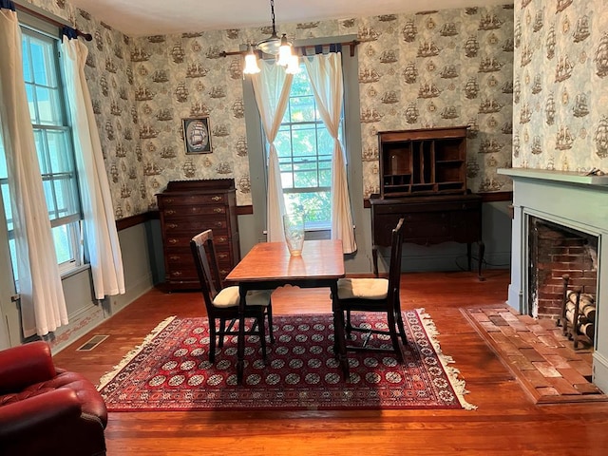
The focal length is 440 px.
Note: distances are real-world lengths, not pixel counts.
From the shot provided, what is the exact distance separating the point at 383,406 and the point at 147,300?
305 cm

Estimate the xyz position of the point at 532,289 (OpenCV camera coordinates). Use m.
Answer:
(1.86, 0.50, 3.55)

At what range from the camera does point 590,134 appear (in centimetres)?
256

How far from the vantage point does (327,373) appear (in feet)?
9.16

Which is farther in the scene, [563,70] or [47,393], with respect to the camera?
[563,70]

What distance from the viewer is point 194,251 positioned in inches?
109

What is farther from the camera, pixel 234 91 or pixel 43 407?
pixel 234 91

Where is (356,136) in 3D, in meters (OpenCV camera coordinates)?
(0.59, -1.03, 4.89)

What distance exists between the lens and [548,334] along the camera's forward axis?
126 inches

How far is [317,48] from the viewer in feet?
15.5

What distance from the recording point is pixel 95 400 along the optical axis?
187cm

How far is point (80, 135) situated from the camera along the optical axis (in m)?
3.69

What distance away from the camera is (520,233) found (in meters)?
3.64

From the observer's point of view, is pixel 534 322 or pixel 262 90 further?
pixel 262 90

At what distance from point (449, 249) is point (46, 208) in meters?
4.05

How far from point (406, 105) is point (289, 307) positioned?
2560 mm

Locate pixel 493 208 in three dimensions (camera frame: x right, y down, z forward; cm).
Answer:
(216, -22, 497)

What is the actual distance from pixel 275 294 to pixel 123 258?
1629 millimetres

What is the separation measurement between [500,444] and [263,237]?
352 centimetres

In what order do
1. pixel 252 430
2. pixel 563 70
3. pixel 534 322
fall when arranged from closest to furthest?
pixel 252 430
pixel 563 70
pixel 534 322

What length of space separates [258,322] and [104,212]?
75.8 inches

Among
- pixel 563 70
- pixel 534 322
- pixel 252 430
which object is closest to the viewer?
pixel 252 430

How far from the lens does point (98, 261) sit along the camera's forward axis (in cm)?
384
